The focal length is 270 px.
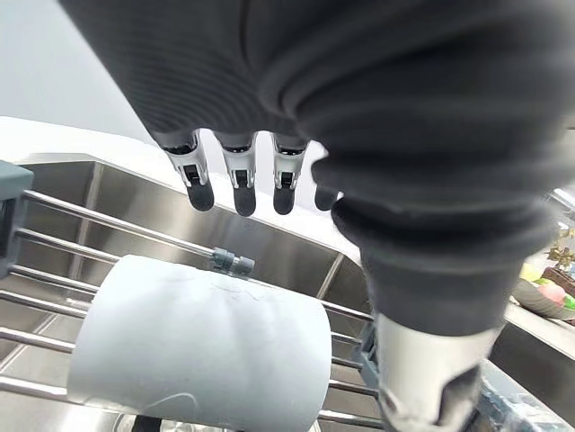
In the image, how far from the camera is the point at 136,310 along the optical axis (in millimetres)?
100

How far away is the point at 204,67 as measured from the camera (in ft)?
0.222

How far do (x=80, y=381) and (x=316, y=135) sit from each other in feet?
0.368

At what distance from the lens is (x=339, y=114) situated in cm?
5.9

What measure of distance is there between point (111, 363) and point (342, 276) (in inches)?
15.83

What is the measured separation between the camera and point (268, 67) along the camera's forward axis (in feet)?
0.204

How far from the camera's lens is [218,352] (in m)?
0.101

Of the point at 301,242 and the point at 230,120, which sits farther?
the point at 301,242

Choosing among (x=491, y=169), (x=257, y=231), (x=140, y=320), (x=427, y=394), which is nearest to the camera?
(x=491, y=169)

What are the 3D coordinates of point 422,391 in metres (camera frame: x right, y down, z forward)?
(0.034, 0.047, 0.074)

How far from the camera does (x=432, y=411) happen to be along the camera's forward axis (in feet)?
0.246

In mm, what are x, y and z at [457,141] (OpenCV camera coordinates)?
(31, -15, 52)

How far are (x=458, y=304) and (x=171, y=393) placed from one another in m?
0.098

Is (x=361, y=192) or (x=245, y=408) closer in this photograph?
(x=361, y=192)

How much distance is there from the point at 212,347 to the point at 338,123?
0.293ft

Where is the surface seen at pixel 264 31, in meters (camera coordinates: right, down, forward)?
(-0.007, -0.039, 0.057)

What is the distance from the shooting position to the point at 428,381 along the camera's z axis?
0.236 feet

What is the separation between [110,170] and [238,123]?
37.4cm

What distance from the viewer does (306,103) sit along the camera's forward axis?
0.063m

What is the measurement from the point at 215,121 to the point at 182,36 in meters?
0.024

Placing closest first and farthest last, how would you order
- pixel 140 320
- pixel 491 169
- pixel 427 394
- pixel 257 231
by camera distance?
1. pixel 491 169
2. pixel 427 394
3. pixel 140 320
4. pixel 257 231

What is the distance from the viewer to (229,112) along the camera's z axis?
0.257 feet

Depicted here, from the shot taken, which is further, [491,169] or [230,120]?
[230,120]
